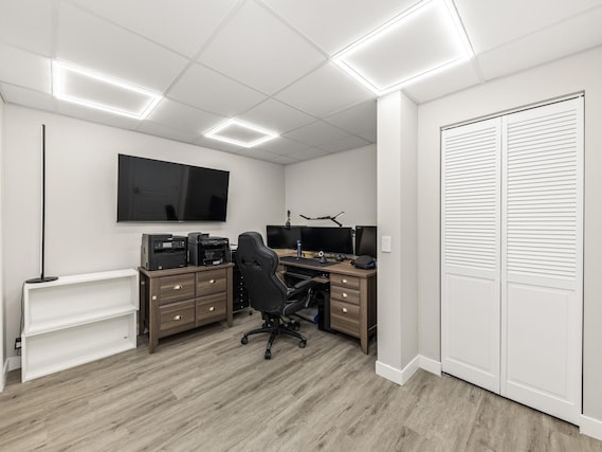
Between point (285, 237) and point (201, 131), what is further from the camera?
point (285, 237)

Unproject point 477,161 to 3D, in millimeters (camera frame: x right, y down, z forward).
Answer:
(1436, -526, 2095)

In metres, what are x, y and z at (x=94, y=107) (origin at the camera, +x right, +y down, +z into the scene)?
(-2.03, -1.16, 2.47)

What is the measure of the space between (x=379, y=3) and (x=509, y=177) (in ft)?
5.05

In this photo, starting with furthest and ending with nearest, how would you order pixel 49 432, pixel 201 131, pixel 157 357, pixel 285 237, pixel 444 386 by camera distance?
1. pixel 285 237
2. pixel 201 131
3. pixel 157 357
4. pixel 444 386
5. pixel 49 432

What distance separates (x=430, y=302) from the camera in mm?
2343

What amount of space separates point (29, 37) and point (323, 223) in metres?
3.58

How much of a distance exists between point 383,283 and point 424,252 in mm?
490

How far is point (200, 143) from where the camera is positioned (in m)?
3.59

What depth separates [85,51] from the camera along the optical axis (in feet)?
5.45

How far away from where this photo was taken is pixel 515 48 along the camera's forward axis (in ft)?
5.39

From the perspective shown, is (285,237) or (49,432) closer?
(49,432)

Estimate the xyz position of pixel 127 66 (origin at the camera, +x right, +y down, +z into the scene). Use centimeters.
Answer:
(-126, -116, 183)

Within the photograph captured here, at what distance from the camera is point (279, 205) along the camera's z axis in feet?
15.7

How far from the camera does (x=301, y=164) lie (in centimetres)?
462

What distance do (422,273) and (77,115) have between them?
3842 millimetres

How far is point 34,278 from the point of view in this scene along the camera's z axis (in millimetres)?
2468

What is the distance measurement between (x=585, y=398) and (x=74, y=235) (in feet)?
14.9

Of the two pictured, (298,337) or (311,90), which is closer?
(311,90)

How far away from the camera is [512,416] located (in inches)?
70.9

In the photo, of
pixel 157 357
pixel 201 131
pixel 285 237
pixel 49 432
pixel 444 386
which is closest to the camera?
pixel 49 432

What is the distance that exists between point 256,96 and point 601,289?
2.84 m

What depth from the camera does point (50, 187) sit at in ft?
8.43
